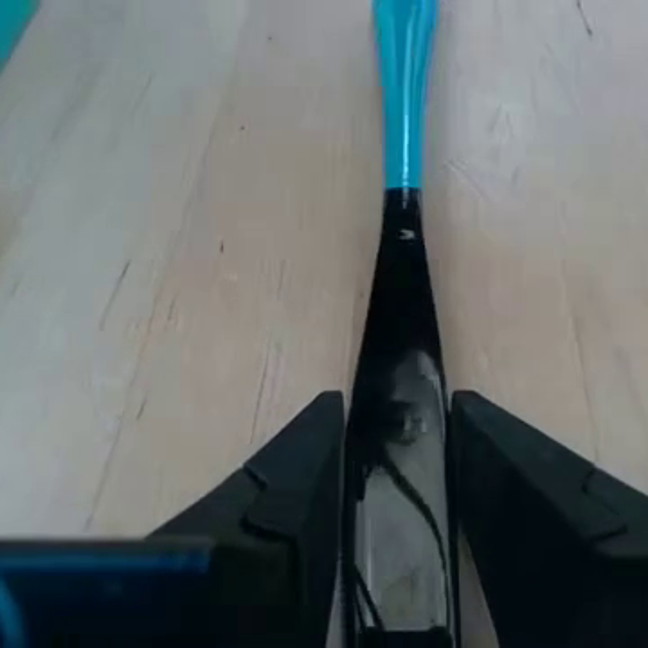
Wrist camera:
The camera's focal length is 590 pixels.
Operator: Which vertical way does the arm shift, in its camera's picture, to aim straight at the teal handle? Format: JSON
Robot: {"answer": "up"}
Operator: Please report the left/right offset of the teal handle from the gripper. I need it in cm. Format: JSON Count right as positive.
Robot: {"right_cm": 0.4}
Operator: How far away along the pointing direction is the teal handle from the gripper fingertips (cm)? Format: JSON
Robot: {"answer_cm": 5.7}
